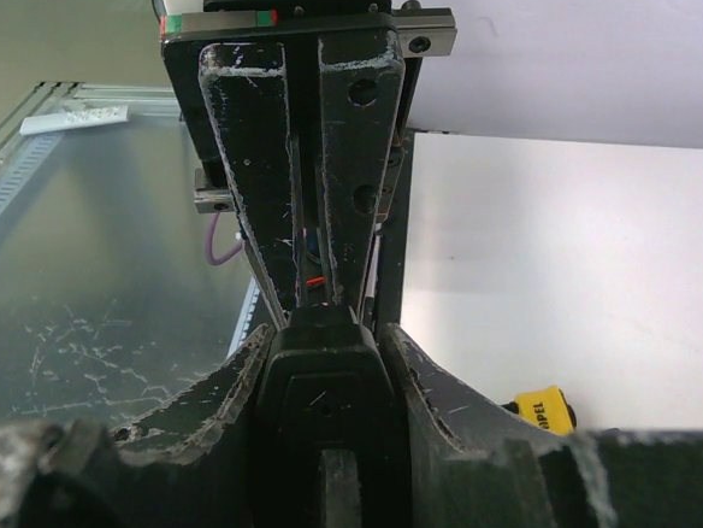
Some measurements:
[INFO] less depth (pixel (653, 39) vs pixel (230, 287)): pixel (230, 287)
[INFO] distance from camera to pixel (5, 379) (millimeters): 460
[INFO] nearer to lens (pixel (237, 17) / pixel (390, 504)): pixel (390, 504)
[INFO] camera-to-pixel (36, 197) distance (millimeters): 637
[INFO] dist pixel (653, 39) to pixel (36, 197) (millimeters): 803
[INFO] distance pixel (405, 405) to pixel (230, 287) (millimeters): 452
[INFO] pixel (405, 405) depth (from camera) (millimeters): 102
